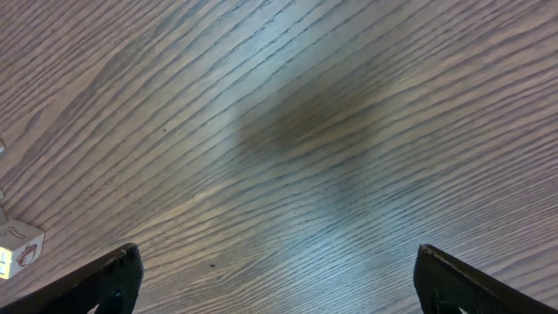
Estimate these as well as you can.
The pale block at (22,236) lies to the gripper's left.
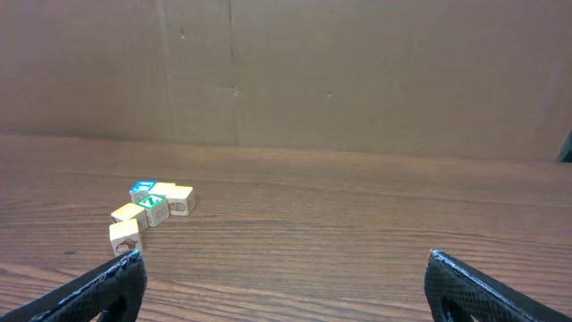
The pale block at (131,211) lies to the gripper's left.
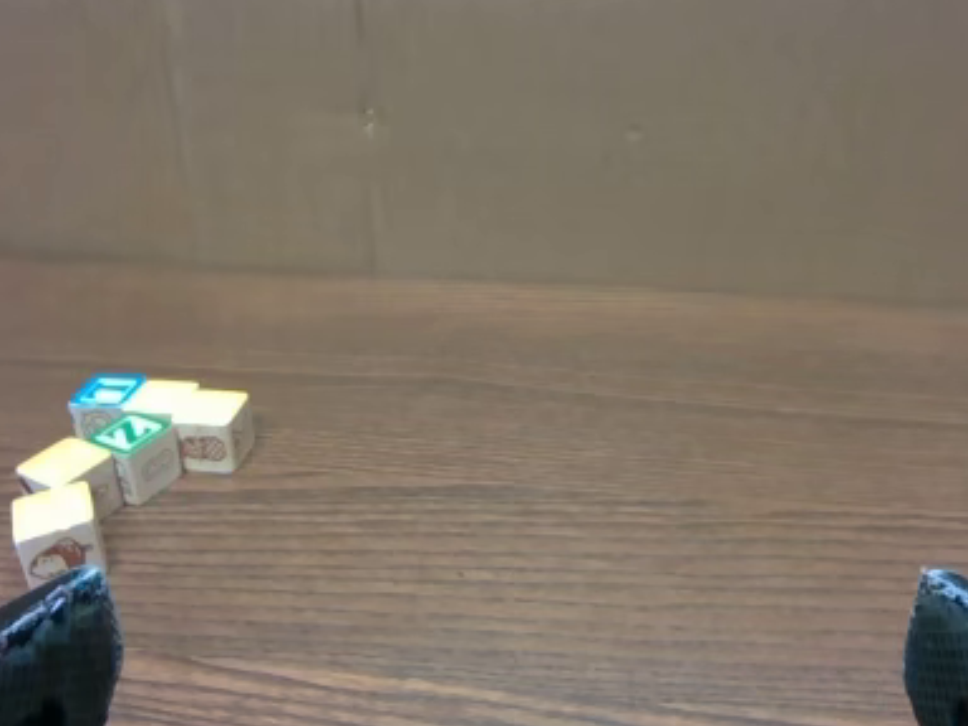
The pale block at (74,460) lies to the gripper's left.
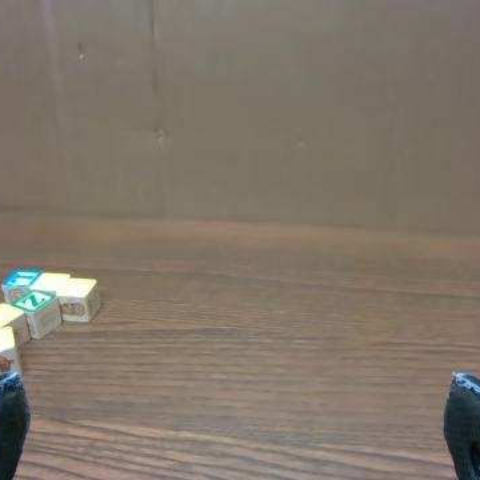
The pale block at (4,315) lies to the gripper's left.
